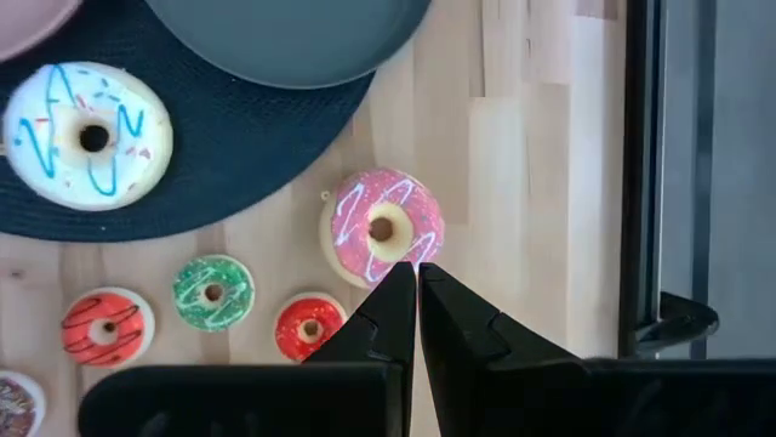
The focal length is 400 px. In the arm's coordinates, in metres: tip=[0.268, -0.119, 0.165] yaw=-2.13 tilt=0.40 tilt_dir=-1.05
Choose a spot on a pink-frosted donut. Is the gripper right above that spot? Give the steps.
Pink-frosted donut: at (381, 217)
Where the gripper would land: (358, 245)
Error right in the picture ≈ 0.018 m
Error up in the picture ≈ 0.017 m
Picture right, in the arm's axes = (cos(yaw), sin(yaw)) = (cos(-2.13), sin(-2.13)) = (-0.531, -0.848)
Picture up, in the arm's axes = (-sin(yaw), cos(yaw)) = (0.848, -0.531)
Move = error right × picture right + error up × picture up = 0.018 × (-0.531, -0.848) + 0.017 × (0.848, -0.531) = (0.005, -0.024) m
Target = tip + move = (0.268, -0.119) + (0.005, -0.024) = (0.273, -0.143) m
Length of the move = √(0.005² + (-0.024)²) = 0.025 m
Lined up (within 0.02 m)? 0.025 ≥ 0.02, so no
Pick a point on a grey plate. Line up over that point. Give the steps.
Grey plate: at (286, 43)
Where the gripper would land: (358, 245)
Error right in the picture ≈ -0.046 m
Error up in the picture ≈ 0.133 m
Picture right, in the arm's axes = (cos(yaw), sin(yaw)) = (cos(-2.13), sin(-2.13)) = (-0.531, -0.848)
Picture up, in the arm's axes = (-sin(yaw), cos(yaw)) = (0.848, -0.531)
Move = error right × picture right + error up × picture up = -0.046 × (-0.531, -0.848) + 0.133 × (0.848, -0.531) = (0.137, -0.032) m
Target = tip + move = (0.268, -0.119) + (0.137, -0.032) = (0.405, -0.151) m
Length of the move = √(0.137² + (-0.032)²) = 0.141 m
Lined up before moving (within 0.02 m)? 0.141 ≥ 0.02, so no
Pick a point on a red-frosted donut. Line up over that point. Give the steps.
Red-frosted donut: at (311, 319)
Where the gripper would land: (358, 245)
Error right in the picture ≈ -0.030 m
Error up in the picture ≈ -0.050 m
Picture right, in the arm's axes = (cos(yaw), sin(yaw)) = (cos(-2.13), sin(-2.13)) = (-0.531, -0.848)
Picture up, in the arm's axes = (-sin(yaw), cos(yaw)) = (0.848, -0.531)
Move = error right × picture right + error up × picture up = -0.030 × (-0.531, -0.848) + (-0.050) × (0.848, -0.531) = (-0.026, 0.052) m
Target = tip + move = (0.268, -0.119) + (-0.026, 0.052) = (0.242, -0.067) m
Length of the move = √((-0.026)² + 0.052²) = 0.058 m
Lined up before moving (within 0.02 m)? 0.058 ≥ 0.02, so no
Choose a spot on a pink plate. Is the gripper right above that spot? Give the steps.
Pink plate: at (28, 32)
Where the gripper would land: (358, 245)
Error right in the picture ≈ -0.189 m
Error up in the picture ≈ 0.123 m
Picture right, in the arm's axes = (cos(yaw), sin(yaw)) = (cos(-2.13), sin(-2.13)) = (-0.531, -0.848)
Picture up, in the arm's axes = (-sin(yaw), cos(yaw)) = (0.848, -0.531)
Move = error right × picture right + error up × picture up = -0.189 × (-0.531, -0.848) + 0.123 × (0.848, -0.531) = (0.205, 0.095) m
Target = tip + move = (0.268, -0.119) + (0.205, 0.095) = (0.473, -0.024) m
Length of the move = √(0.205² + 0.095²) = 0.226 m
Lined up (within 0.02 m)? 0.226 ≥ 0.02, so no
